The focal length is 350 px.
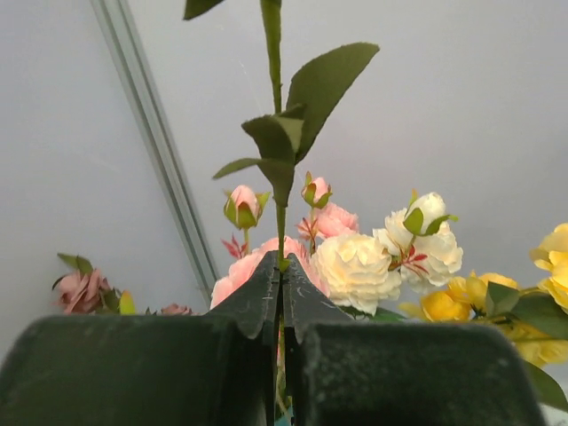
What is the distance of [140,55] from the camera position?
475 millimetres

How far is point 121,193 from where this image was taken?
1.513 feet

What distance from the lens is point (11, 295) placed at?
0.325 metres

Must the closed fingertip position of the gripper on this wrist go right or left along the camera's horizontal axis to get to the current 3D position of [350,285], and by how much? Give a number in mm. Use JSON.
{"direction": "right", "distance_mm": 53}

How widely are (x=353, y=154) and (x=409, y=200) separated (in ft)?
0.335

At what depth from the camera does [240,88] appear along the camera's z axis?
47.0 cm

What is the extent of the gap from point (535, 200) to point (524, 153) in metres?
0.067

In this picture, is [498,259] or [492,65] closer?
[492,65]

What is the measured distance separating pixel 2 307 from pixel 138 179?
232mm

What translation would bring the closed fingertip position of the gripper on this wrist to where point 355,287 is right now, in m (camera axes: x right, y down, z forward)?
(0.057, 0.036, 0.122)

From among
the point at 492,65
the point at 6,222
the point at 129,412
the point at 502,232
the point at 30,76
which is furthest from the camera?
the point at 502,232

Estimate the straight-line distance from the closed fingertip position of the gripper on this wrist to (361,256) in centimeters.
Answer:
14.4

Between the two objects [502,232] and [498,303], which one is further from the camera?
[502,232]

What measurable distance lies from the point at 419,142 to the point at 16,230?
1.518 ft

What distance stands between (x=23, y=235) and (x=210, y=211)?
10.91 inches

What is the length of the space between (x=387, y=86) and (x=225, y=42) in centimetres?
21.4

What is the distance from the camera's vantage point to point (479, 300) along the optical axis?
0.965ft

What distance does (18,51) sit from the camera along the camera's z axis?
0.351 m

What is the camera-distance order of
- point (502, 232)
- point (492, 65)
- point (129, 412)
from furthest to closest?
point (502, 232) → point (492, 65) → point (129, 412)

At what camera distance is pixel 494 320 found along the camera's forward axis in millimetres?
267

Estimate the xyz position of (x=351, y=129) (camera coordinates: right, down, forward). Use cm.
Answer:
(8.9, -11.6, 46.0)

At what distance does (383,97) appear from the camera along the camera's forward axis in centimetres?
43.1

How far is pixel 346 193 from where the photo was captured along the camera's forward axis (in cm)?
50.3

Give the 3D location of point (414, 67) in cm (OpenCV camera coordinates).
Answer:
(15.3, -17.6, 40.8)

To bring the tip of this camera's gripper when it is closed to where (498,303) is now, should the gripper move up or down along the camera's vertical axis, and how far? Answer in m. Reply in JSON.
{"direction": "down", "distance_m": 0.046}

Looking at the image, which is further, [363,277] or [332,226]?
[332,226]

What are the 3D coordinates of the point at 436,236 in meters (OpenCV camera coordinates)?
(0.118, 0.016, 0.269)
